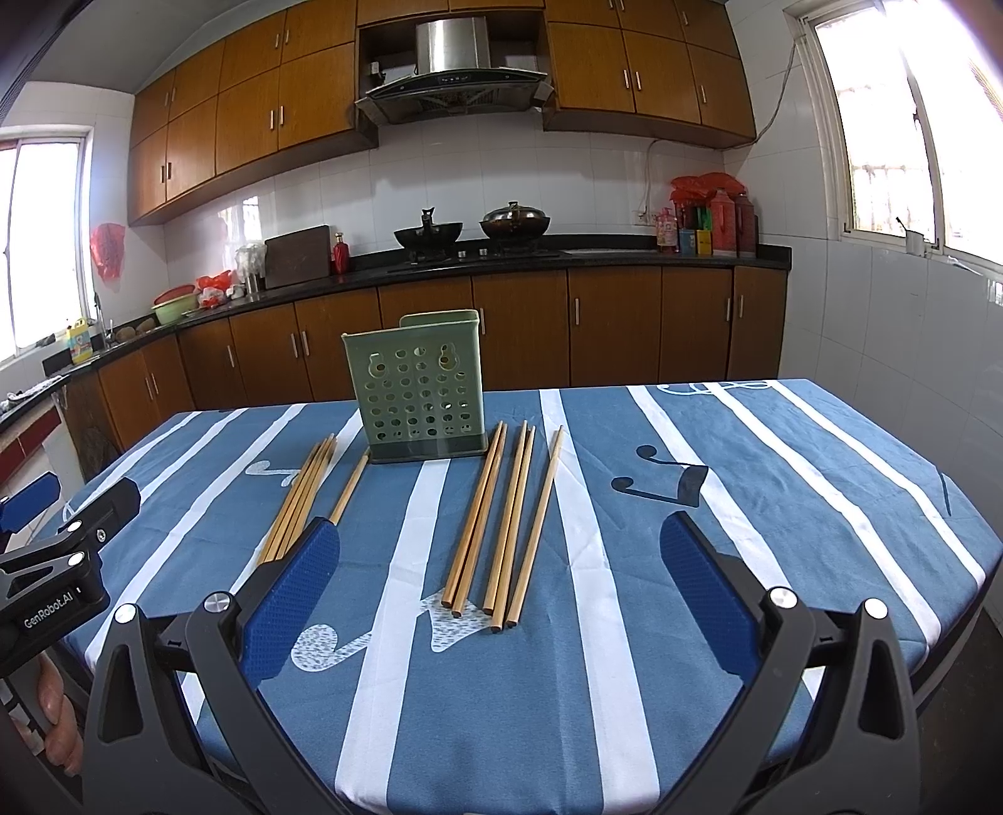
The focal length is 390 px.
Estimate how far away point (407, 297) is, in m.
1.45
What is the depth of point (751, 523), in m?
0.26
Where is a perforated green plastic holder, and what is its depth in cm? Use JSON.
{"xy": [415, 375], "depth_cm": 36.5}
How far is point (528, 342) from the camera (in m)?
1.55
